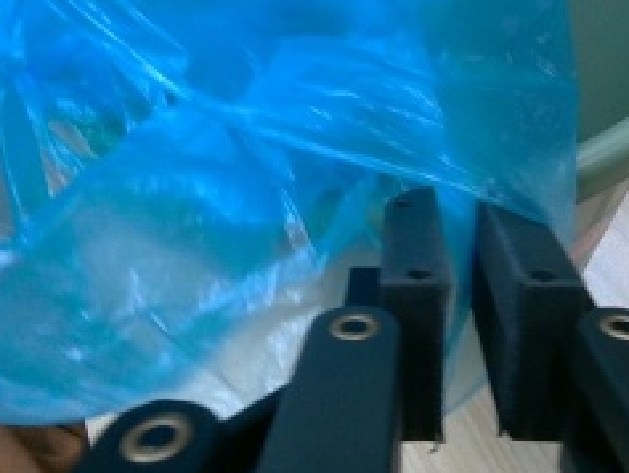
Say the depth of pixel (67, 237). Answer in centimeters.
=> 14.0 centimeters from the camera.
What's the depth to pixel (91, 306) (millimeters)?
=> Roughly 140 millimeters from the viewpoint.
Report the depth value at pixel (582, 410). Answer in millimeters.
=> Depth: 68 millimeters.
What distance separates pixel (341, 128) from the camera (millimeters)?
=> Close to 108 millimeters.
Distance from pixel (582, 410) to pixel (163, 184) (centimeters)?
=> Somewhere around 9.8 centimeters.
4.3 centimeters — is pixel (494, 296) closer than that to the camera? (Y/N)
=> N
